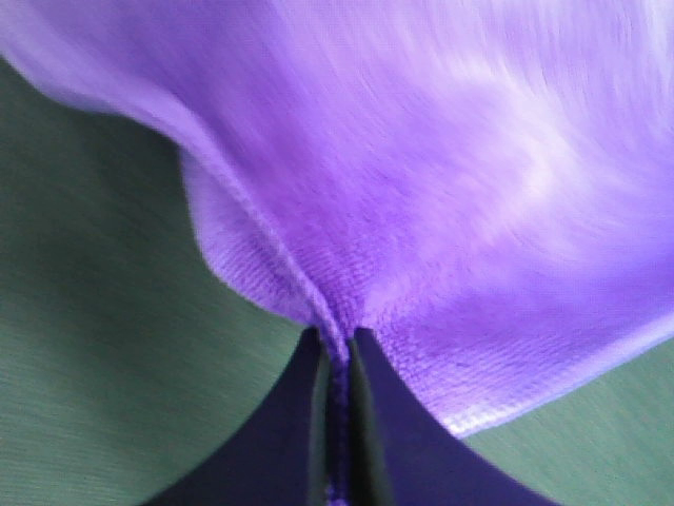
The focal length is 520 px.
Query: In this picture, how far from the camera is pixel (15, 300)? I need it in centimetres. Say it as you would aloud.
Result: Fourteen centimetres
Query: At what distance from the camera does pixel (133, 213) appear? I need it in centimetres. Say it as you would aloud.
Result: Fifteen centimetres
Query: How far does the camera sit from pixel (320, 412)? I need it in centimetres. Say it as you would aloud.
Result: Eight centimetres
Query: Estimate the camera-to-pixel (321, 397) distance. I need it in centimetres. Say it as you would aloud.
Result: Nine centimetres
